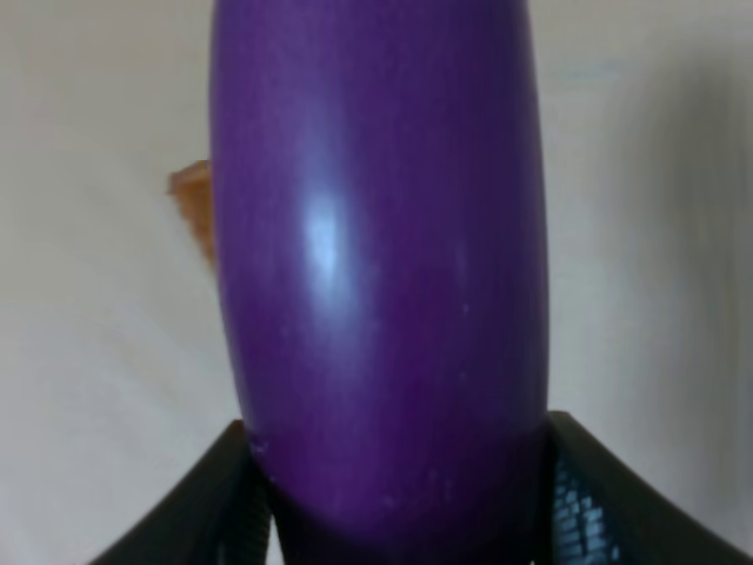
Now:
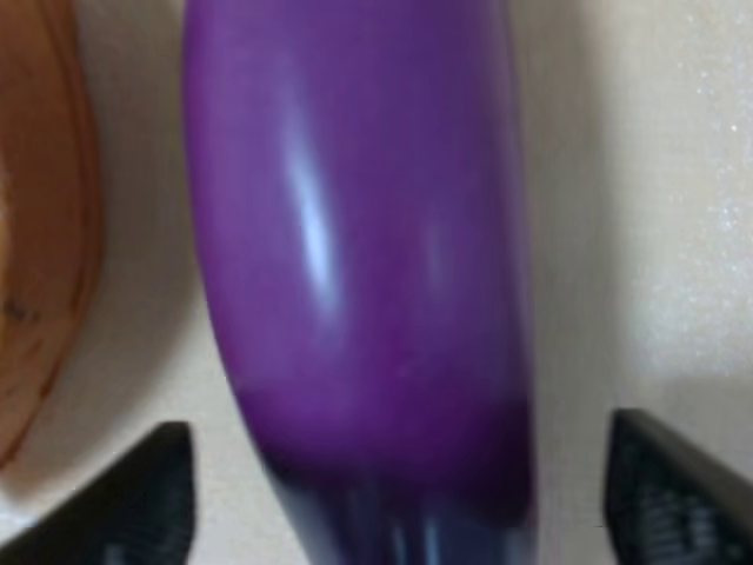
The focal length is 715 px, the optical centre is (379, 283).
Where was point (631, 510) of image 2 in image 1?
on the gripper
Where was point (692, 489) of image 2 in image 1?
on the gripper
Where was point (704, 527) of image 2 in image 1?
on the gripper
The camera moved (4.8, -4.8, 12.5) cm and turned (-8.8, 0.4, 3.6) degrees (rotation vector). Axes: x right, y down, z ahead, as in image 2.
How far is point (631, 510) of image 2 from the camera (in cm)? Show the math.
In image 1: it moves with the camera, so can't triangulate
Depth ~ 11.9 cm
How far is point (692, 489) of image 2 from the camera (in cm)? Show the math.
In image 1: it moves with the camera, so can't triangulate
Depth ~ 9.7 cm
